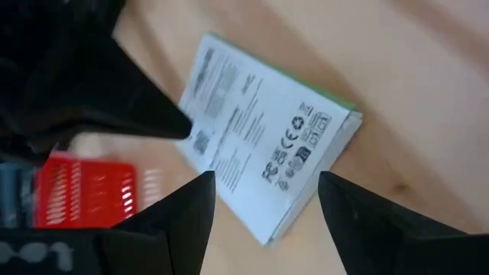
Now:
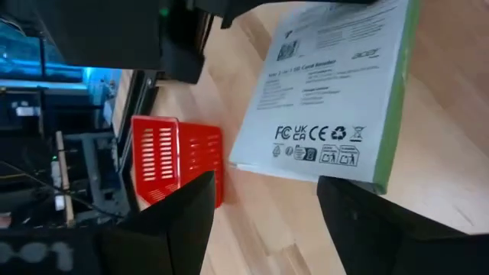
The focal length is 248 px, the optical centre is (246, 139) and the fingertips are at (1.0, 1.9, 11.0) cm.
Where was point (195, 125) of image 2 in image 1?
[110, 163]
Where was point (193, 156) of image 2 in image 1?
[101, 195]
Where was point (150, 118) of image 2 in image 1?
[65, 155]
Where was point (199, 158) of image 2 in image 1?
[107, 198]
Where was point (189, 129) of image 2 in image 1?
[102, 167]
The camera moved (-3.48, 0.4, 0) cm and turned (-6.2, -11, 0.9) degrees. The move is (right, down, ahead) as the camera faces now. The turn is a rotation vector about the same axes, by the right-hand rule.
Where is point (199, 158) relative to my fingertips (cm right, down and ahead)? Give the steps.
Match in image 1: (107, 198)
Lens distortion: small
With the camera's turn undone = (107, 198) rotated by (6.2, 11, -0.9) degrees = (167, 168)
Disparity in x = 167 − 199 = -32 px
Pixels from centre = 167 − 246 = -79 px
Depth = (focal length × move right − pixels from centre × move ahead) / disparity = (248 × (-3.48) − (-79) × 0) / (-32) = (-863.04 − 0) / (-32) = -863.04 / (-32) = 27.0 cm
Right of the camera = (x − centre x) × depth / focal length = (199 − 246) × 27.0 / 248 = -5.1 cm
Down from the camera = (y − centre y) × depth / focal length = (158 − 139) × 27.0 / 248 = 2.1 cm
Offset = (right, down, depth) − fingertips = (-5.1, 2.1, 27.0) − (1.0, 1.9, 11.0) = (-6.1, 0.2, 16.0) cm
Between the fingers? no
